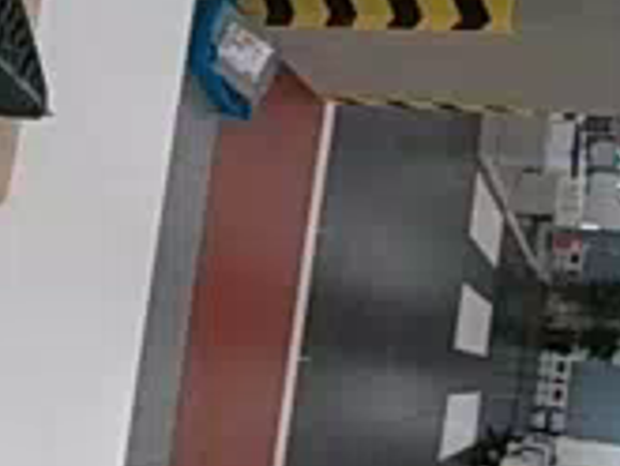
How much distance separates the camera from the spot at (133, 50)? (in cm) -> 56 cm
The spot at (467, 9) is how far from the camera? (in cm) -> 228 cm
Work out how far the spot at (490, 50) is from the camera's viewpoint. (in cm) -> 247 cm
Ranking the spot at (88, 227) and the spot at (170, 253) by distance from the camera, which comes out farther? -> the spot at (170, 253)
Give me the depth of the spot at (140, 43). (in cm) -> 57 cm
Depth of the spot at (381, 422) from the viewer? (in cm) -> 472 cm
